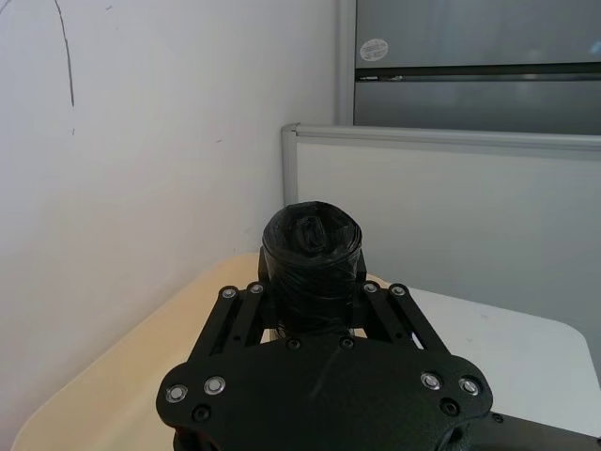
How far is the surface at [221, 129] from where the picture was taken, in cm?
51.5 cm
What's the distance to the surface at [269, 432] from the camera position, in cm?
9.4 cm
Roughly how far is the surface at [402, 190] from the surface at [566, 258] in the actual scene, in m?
0.306 m
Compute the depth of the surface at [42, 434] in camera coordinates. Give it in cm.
32.3 cm
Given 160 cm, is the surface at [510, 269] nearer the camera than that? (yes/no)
yes
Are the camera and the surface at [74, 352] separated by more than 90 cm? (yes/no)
no
